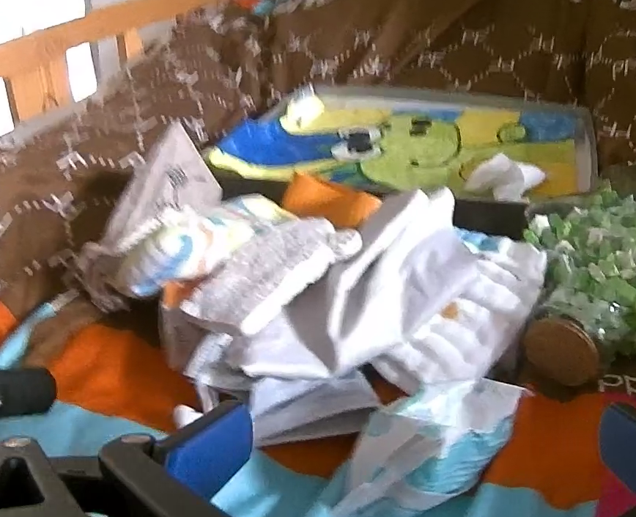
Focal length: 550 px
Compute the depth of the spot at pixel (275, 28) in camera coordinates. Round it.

~0.81m

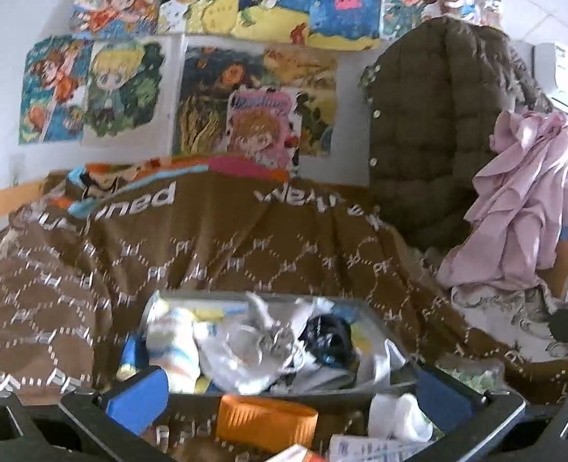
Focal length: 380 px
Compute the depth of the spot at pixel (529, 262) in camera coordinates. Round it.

~0.57m

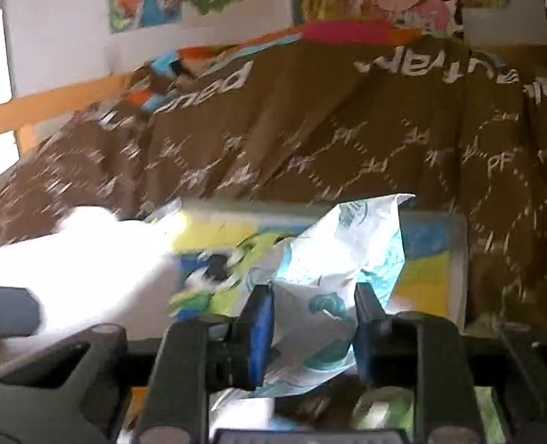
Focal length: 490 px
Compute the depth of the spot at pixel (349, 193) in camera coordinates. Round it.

~0.60m

